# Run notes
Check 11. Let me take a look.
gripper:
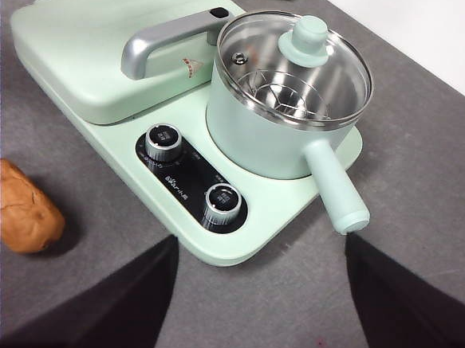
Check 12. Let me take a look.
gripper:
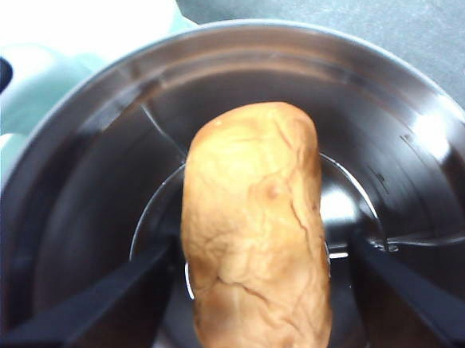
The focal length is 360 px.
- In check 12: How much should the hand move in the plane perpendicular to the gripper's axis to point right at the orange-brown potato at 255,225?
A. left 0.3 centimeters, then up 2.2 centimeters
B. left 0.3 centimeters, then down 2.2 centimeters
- A.
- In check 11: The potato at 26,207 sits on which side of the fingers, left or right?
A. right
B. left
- B.
